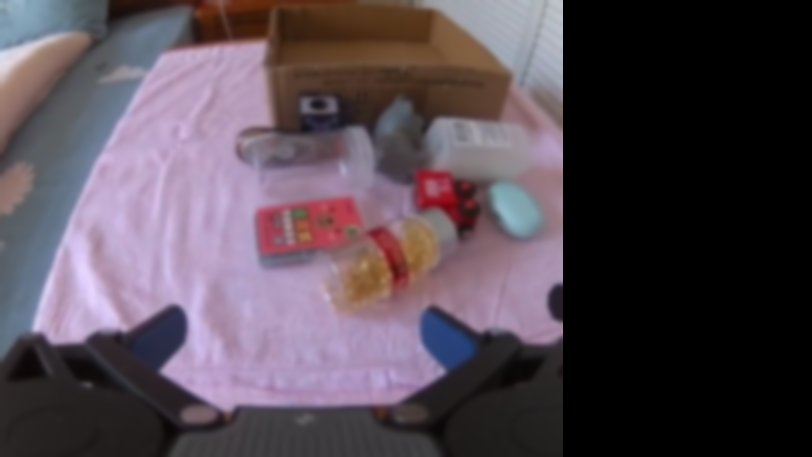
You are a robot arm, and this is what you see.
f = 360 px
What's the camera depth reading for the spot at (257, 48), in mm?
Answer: 496
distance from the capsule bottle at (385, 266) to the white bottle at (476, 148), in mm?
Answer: 129
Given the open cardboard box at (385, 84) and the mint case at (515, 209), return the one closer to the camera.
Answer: mint case
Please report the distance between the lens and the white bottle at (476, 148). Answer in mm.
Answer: 242
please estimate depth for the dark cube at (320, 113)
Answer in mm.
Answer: 292
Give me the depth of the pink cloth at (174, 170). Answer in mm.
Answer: 329
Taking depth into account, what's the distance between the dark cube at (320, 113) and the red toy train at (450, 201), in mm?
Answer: 131
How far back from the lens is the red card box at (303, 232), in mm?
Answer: 259
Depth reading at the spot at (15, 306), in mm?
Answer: 328
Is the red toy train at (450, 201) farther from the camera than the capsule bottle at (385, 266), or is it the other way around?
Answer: red toy train
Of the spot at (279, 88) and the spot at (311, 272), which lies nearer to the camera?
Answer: spot at (311, 272)
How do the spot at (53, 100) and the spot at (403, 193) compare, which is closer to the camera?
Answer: spot at (403, 193)
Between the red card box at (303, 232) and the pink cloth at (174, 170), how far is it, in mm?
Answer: 149
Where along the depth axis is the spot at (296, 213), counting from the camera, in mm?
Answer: 271
